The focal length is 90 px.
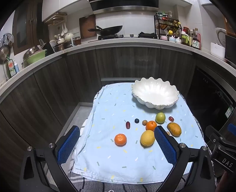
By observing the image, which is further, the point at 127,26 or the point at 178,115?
the point at 127,26

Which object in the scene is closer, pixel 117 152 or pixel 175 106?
pixel 117 152

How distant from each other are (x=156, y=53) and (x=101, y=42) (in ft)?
1.616

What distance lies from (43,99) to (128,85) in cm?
72.4

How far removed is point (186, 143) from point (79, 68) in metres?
1.059

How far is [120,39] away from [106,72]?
0.355 meters

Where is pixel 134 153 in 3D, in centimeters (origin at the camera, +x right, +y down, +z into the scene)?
(6.3, 18.8, 28.0)

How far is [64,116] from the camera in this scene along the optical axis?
2.906 ft

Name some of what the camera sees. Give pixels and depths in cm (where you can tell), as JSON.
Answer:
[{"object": "yellow-orange mango", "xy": [174, 129], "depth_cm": 30.3}, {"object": "dark blueberry", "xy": [137, 120], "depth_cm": 39.2}, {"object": "round yellow citrus fruit", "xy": [147, 138], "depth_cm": 27.8}, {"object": "small orange mandarin", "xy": [120, 139], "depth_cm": 30.1}, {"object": "empty white scalloped porcelain bowl", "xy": [153, 102]}, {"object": "green round fruit", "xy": [160, 118], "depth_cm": 35.8}]

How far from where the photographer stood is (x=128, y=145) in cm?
31.0

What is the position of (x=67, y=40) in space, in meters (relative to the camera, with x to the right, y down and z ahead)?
(-0.745, -0.900, 0.998)

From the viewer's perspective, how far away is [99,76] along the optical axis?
90.8cm

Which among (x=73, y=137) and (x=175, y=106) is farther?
(x=175, y=106)

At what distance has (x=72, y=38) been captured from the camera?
98.7 cm

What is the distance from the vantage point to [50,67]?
629 millimetres

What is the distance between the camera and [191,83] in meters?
0.701

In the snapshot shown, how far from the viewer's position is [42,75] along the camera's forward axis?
54.6 centimetres

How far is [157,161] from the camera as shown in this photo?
0.240m
